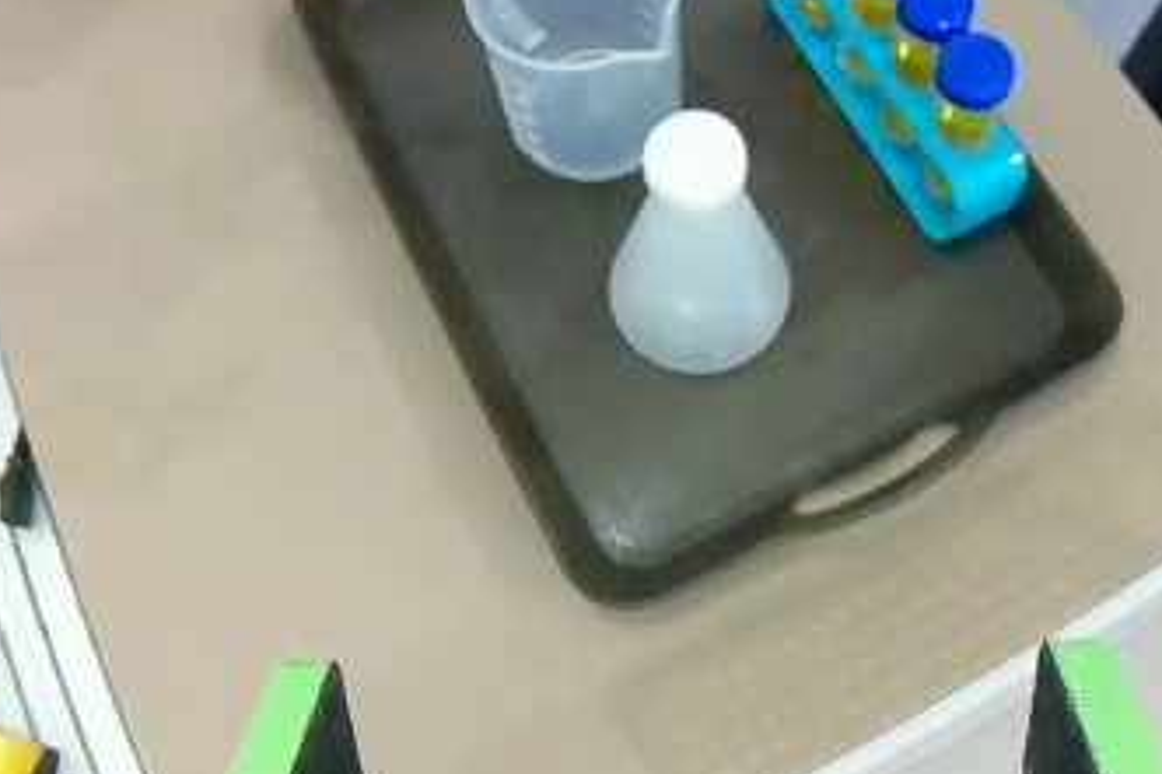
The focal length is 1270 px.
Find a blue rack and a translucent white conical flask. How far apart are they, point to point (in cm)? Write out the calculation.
Blue rack: pixel (957, 190), depth ≈ 56.3 cm
Translucent white conical flask: pixel (698, 278), depth ≈ 52.8 cm
Offset across the image ≈ 12.5 cm
Depth offset = 56.3 - 52.8 = 3.5 cm
Distance = √(offset across the image² + depth offset²) = √(12.5² + 3.5²) = 13.0 cm
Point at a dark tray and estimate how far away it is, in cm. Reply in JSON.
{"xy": [652, 471], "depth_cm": 57.4}
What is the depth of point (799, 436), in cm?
57.8
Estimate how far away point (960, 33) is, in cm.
53.4
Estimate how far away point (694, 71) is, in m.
0.65
